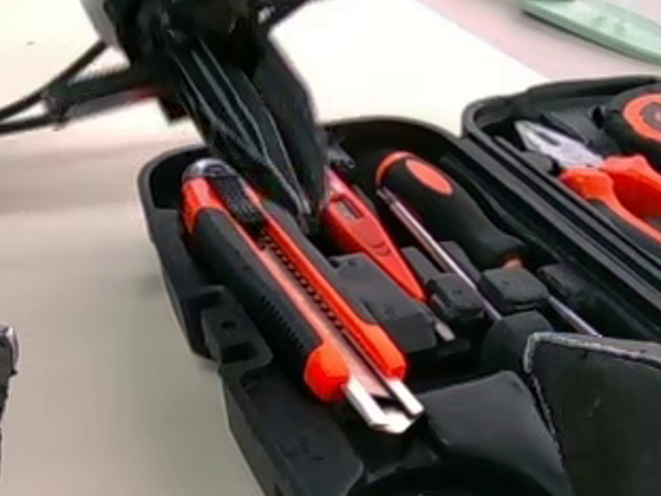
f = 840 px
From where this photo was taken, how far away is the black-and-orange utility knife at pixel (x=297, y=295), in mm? 264 millimetres or so.
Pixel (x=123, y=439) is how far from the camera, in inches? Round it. 10 inches.
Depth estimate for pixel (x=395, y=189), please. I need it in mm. About 351 millimetres.
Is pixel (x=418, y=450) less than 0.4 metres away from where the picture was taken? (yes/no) yes
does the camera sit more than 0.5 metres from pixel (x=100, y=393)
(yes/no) no
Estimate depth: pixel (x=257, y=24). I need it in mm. Roughly 298 millimetres from the viewpoint.
